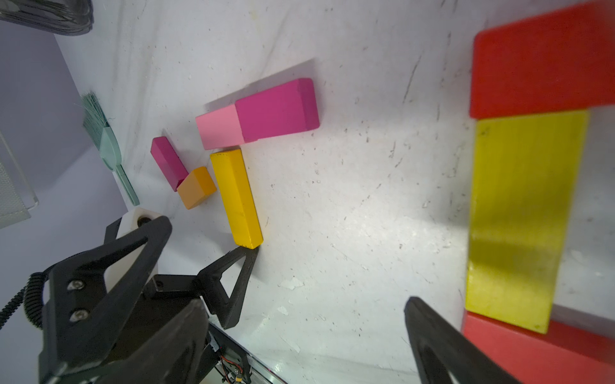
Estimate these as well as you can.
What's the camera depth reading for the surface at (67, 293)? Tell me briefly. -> Roughly 129 millimetres.
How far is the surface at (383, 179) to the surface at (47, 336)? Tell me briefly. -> It comes to 203 millimetres.
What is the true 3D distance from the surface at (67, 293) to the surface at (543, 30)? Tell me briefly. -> They're about 250 millimetres apart.
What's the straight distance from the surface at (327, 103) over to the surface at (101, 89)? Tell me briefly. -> Roughly 428 millimetres.
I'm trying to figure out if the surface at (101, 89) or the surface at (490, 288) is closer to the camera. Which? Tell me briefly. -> The surface at (490, 288), it seems.
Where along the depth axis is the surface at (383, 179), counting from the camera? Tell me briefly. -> The depth is 129 millimetres.
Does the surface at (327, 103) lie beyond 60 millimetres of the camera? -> yep
